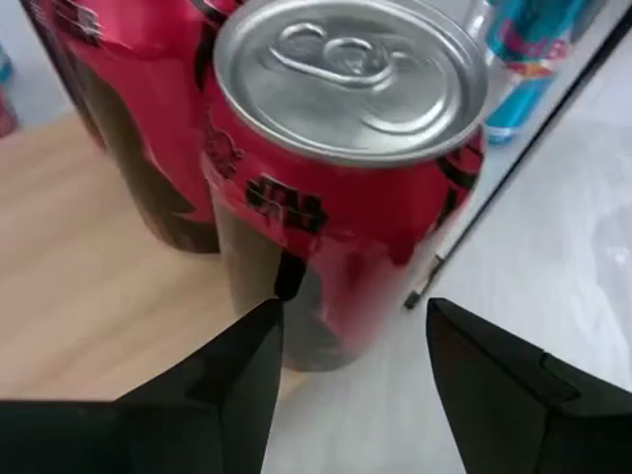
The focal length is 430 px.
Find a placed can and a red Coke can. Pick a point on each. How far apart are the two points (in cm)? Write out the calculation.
Placed can: at (349, 90), depth ≈ 8.1 cm
Red Coke can: at (138, 41), depth ≈ 10.5 cm
Offset in the image plane ≈ 5.4 cm
Depth offset = 10.5 − 8.1 = 2.4 cm
Total distance = √(offset in the image plane² + depth offset²) = √(5.4² + 2.4²) = 5.9 cm
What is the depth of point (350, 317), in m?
0.121
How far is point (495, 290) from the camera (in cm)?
25.3
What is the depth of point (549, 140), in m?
0.329
